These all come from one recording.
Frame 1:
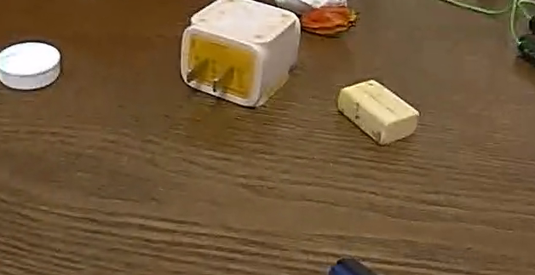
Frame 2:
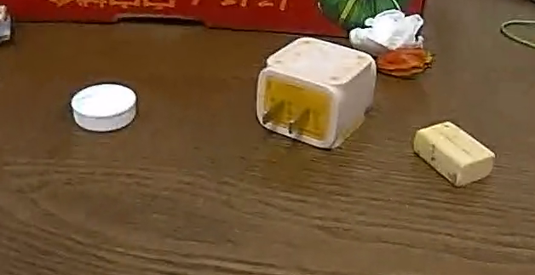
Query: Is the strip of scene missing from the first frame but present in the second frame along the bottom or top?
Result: top
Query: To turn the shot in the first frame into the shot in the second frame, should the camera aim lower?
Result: no
